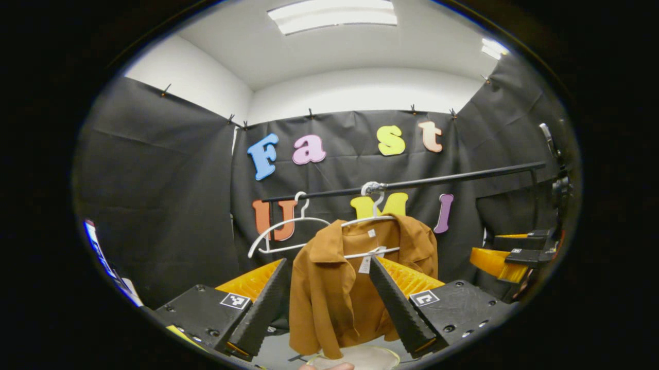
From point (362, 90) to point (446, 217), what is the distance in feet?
6.33

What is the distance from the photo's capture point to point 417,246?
0.33m

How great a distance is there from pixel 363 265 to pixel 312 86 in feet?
8.13

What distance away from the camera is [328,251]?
29.6 centimetres

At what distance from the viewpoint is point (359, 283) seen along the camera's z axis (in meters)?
0.33

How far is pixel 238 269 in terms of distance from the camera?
877 millimetres

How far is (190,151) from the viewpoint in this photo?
0.76 meters

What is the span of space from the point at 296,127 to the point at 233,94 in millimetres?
1684

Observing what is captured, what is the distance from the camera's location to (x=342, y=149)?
1.01 metres

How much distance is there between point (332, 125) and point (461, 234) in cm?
119.3

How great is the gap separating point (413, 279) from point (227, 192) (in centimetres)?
119.8

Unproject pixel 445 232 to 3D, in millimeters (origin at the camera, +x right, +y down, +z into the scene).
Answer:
(720, 305, 799)

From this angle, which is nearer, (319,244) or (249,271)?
(319,244)

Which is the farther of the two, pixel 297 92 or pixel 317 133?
pixel 297 92

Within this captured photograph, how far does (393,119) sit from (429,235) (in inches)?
36.59

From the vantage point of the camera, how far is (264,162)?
1.08 metres

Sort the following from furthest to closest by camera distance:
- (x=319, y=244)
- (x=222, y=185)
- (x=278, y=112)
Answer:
1. (x=278, y=112)
2. (x=222, y=185)
3. (x=319, y=244)

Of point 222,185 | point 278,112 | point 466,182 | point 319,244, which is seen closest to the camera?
point 319,244

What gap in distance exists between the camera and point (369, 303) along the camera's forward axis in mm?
317

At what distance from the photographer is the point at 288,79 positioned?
2.08 metres

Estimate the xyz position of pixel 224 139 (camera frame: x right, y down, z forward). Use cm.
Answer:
(-81.5, -43.4, 104.3)

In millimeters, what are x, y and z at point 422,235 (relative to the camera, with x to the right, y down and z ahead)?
(227, 128, 339)

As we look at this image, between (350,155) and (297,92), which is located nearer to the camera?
(350,155)
